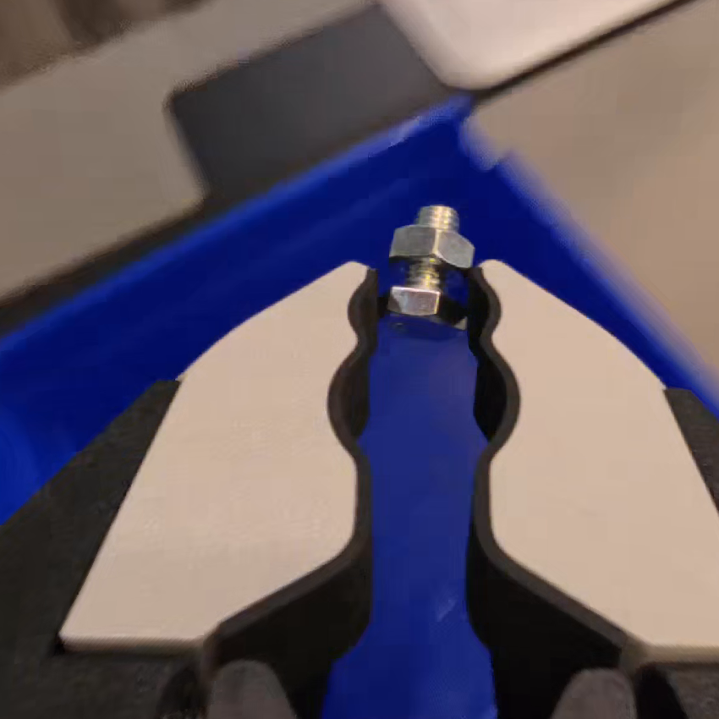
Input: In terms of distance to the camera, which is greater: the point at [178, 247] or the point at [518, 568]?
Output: The point at [178, 247].
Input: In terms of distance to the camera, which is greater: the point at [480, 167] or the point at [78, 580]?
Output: The point at [480, 167].
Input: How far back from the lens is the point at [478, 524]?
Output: Approx. 3.0 in.
